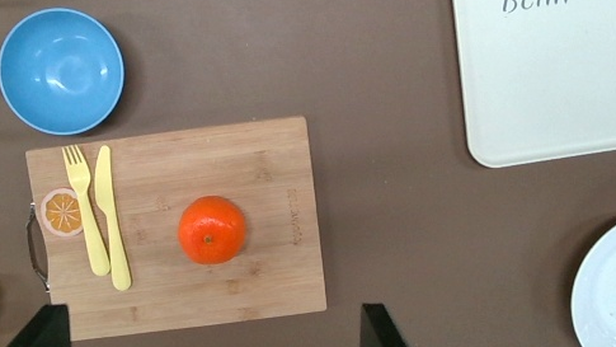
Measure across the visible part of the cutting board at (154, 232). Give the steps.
Actual span ≈ 32.4 cm
Edge pixels: (46, 246), (317, 213)
Span in pixels = sqrt((317 - 46)^2 + (246 - 213)^2) = 273 px
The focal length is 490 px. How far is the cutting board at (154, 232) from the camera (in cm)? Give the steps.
Distance from the camera = focal length * actual span / span in pixels = 490 * 32.4 / 273 = 58.2 cm
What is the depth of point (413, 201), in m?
0.592
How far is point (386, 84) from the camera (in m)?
0.579
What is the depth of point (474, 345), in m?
0.609
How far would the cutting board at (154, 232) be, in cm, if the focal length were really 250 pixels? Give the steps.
Distance from the camera = focal length * actual span / span in pixels = 250 * 32.4 / 273 = 29.7 cm
